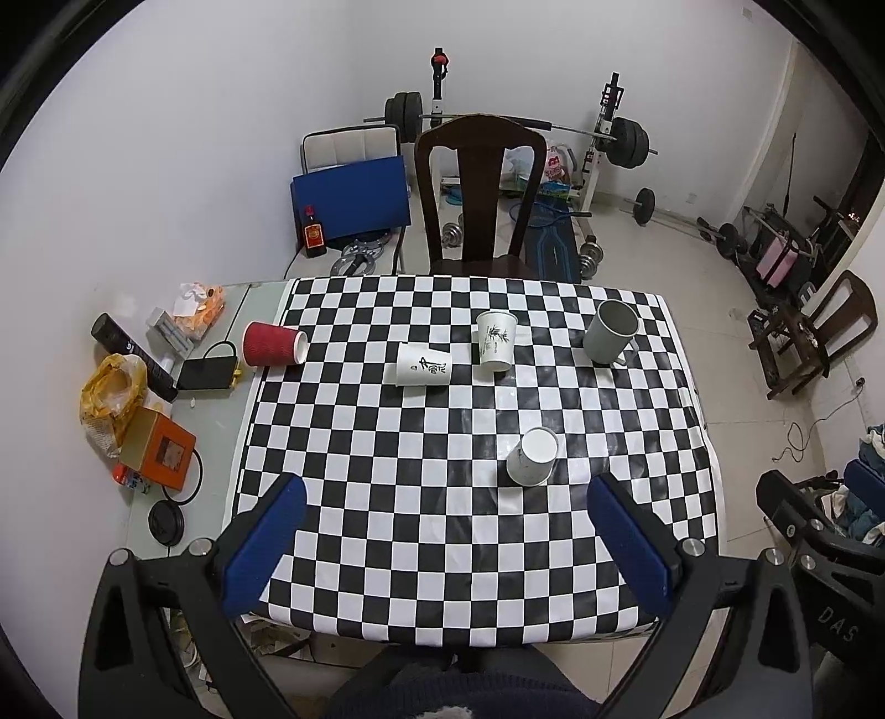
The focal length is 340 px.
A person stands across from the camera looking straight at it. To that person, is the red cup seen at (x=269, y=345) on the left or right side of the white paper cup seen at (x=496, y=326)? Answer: right
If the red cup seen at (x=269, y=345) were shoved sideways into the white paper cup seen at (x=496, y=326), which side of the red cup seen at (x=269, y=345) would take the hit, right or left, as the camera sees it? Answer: right
